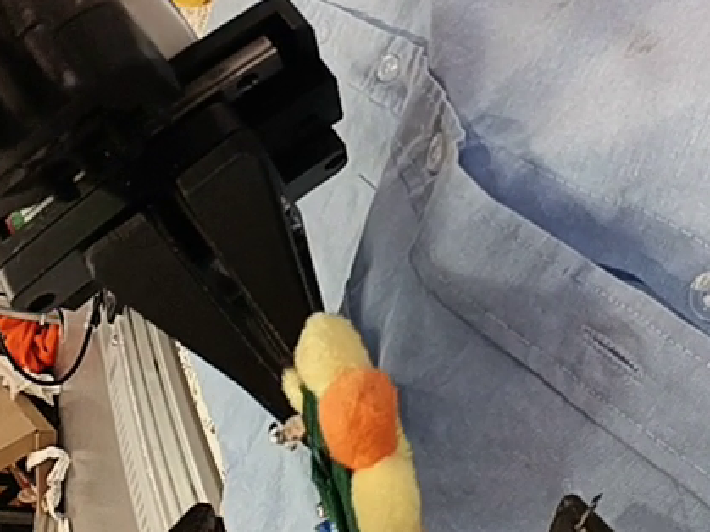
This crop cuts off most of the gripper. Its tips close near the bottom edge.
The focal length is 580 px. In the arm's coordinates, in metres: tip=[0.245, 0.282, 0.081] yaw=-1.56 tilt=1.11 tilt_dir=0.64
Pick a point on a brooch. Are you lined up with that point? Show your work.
Brooch: pixel (371, 483)
Spot straight below the gripper: (384, 530)
Error right in the image ≈ 0.013 m, after correcting for the viewing angle (in raw pixels, the point is left of the landing spot)
Error up in the image ≈ 0.010 m
Image right, in the arm's axes = (cos(yaw), sin(yaw)) = (cos(-1.56), sin(-1.56)) = (0.011, -1.000)
Image up, in the arm's axes = (-sin(yaw), cos(yaw)) = (1.000, 0.011)
Move = error right × image right + error up × image up = 0.013 × (0.011, -1.000) + 0.010 × (1.000, 0.011) = (0.010, -0.013) m
New position = tip + move = (0.245, 0.282) + (0.010, -0.013) = (0.255, 0.269) m
Length of the move = √(0.010² + (-0.013)²) = 0.016 m
Lined up (within 0.02 m)? 0.016 < 0.02, so yes
